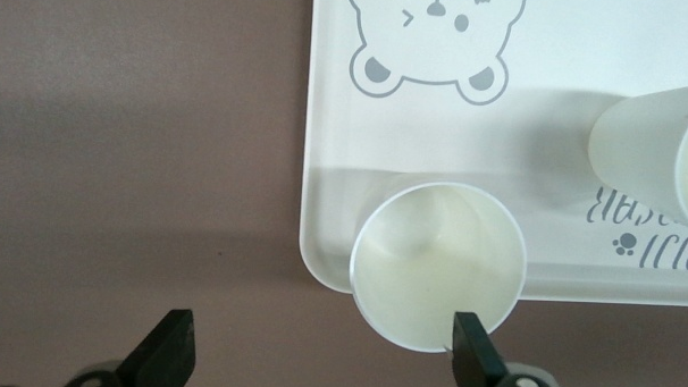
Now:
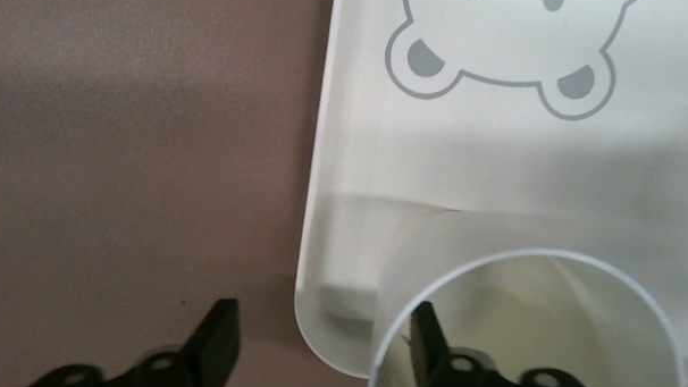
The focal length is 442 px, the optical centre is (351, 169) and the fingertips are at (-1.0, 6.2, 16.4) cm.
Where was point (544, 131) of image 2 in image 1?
[462, 113]
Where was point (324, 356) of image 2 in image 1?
[323, 280]
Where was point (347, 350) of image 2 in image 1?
[340, 275]
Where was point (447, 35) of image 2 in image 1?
[391, 53]
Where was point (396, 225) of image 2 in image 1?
[366, 186]
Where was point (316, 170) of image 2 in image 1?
[308, 152]
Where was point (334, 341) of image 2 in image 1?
[330, 270]
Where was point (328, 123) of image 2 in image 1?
[314, 118]
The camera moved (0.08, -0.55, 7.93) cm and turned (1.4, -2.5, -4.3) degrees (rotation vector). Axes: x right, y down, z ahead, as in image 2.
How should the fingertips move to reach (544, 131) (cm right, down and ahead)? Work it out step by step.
In image 1: (462, 113)
Lens distortion: small
Corrected for the turn = (462, 113) rotated by (-1.4, 2.5, 4.3) degrees = (486, 133)
Parallax in x = 486 − 544 = -58 px
Pixels from centre = 486 − 351 = 135 px
Depth = (focal length × move right − pixels from centre × move ahead) ÷ parallax = (442 × 0.08 − 135 × 7.93) ÷ (-58) = (35.36 − 1070.55) ÷ (-58) = -1035.19 ÷ (-58) = 17.8 cm
Right of the camera = (x − centre x) × depth ÷ focal length = (544 − 351) × 17.8 ÷ 442 = 7.8 cm
Down from the camera = (y − centre y) × depth ÷ focal length = (131 − 169) × 17.8 ÷ 442 = -1.5 cm
Offset = (right, down, depth) − fingertips = (7.8, -1.5, 17.8) − (-1.0, 6.2, 16.4) = (8.8, -7.7, 1.4) cm
Is that point where the fingertips would close? no
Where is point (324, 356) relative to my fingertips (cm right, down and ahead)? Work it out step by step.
In image 1: (323, 280)
Lens distortion: small
Corrected for the turn = (323, 280) rotated by (-1.4, 2.5, 4.3) degrees = (334, 290)
Parallax in y = 290 − 356 = -66 px
Pixels from centre = 290 − 169 = 121 px
Depth = (focal length × move down − pixels from centre × move ahead) ÷ parallax = (442 × (-0.55) − 121 × 7.93) ÷ (-66) = (-243.1 − 959.53) ÷ (-66) = -1202.63 ÷ (-66) = 18.2 cm
Right of the camera = (x − centre x) × depth ÷ focal length = (324 − 351) × 18.2 ÷ 442 = -1.1 cm
Down from the camera = (y − centre y) × depth ÷ focal length = (356 − 169) × 18.2 ÷ 442 = 7.7 cm
Offset = (right, down, depth) − fingertips = (-1.1, 7.7, 18.2) − (-1.0, 6.2, 16.4) = (-0.1, 1.5, 1.8) cm
Is that point where the fingertips would close? no
